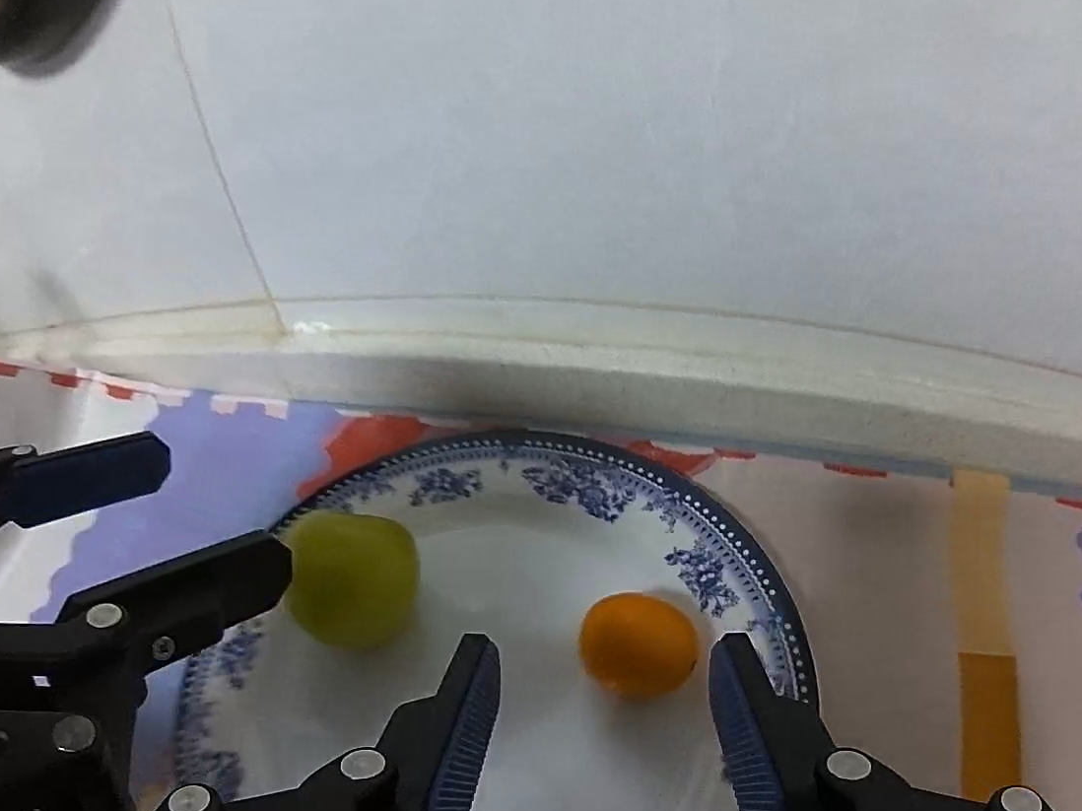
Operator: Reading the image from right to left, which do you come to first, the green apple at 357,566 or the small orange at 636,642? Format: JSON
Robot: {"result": "the small orange"}
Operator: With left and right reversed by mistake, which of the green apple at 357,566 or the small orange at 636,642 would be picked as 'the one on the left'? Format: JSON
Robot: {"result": "the small orange"}
